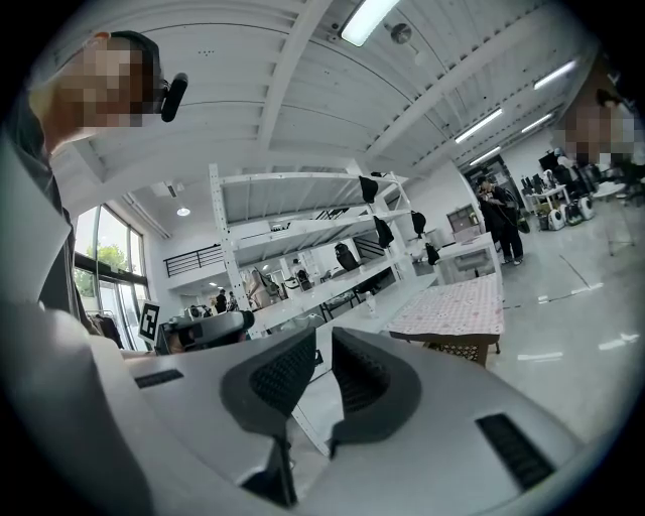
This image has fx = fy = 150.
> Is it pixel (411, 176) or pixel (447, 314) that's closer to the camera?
pixel (447, 314)
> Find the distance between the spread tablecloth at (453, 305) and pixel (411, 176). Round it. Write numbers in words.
four hundred six centimetres
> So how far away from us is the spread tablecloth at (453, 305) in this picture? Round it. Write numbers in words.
seventy-three centimetres
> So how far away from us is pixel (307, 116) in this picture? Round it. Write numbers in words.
one hundred forty-four centimetres
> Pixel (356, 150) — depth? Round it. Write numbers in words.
two hundred forty centimetres
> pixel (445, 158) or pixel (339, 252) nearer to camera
pixel (339, 252)
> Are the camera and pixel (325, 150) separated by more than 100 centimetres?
yes
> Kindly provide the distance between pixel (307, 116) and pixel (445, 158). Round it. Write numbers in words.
four hundred thirty-nine centimetres
